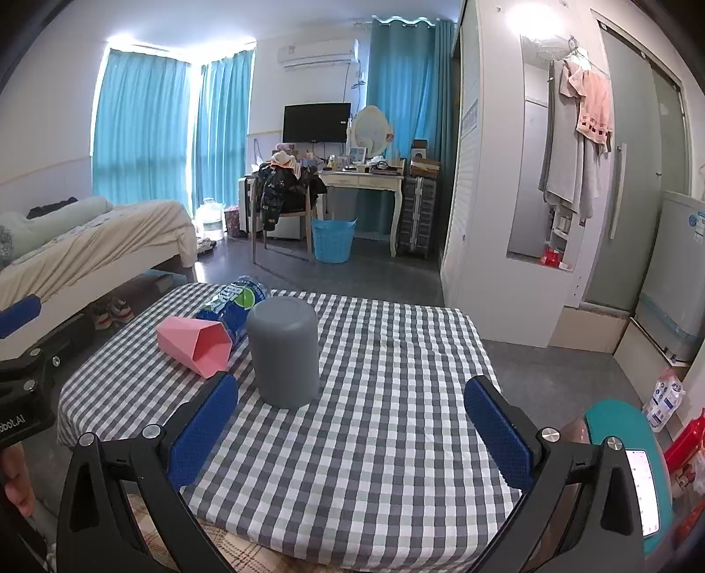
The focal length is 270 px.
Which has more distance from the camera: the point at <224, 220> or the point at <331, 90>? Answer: The point at <224, 220>
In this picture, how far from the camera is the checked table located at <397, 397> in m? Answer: 0.3 m
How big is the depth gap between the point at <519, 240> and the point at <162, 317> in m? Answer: 0.6 m
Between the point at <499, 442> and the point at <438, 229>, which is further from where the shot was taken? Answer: The point at <438, 229>
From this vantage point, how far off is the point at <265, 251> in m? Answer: 2.3 m
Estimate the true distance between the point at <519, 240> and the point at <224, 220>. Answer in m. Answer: 2.8 m
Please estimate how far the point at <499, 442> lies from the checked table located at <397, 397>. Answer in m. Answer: 0.2 m
